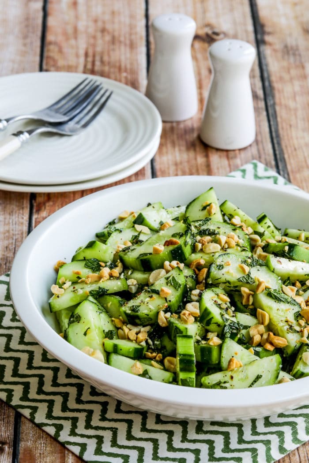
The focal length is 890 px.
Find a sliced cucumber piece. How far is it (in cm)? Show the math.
Pixel: (246, 375)
Edges: (202, 386), (280, 367)
Size in the image = √((280 - 202)² + (386 - 367)²) = 80 px
Real size ≈ 4.8 cm
Distance from the camera = focal length × real size / size in the image = 890 × 4.8 / 80 = 53.4 cm
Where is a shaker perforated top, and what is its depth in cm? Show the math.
Pixel: (174, 24)
Edges: (152, 22), (196, 25)
Size in the image = √((196 - 152)² + (25 - 22)²) = 44 px
Real size ≈ 3.9 cm
Distance from the camera = focal length × real size / size in the image = 890 × 3.9 / 44 = 78.9 cm
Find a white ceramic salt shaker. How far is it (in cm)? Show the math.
Pixel: (230, 97)
Edges: (227, 149), (232, 39)
Size in the image = √((232 - 227)² + (149 - 39)²) = 110 px
Real size ≈ 9.6 cm
Distance from the camera = focal length × real size / size in the image = 890 × 9.6 / 110 = 77.7 cm
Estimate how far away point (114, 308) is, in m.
0.57
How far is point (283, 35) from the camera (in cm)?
96.9
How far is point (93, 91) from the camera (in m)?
0.80
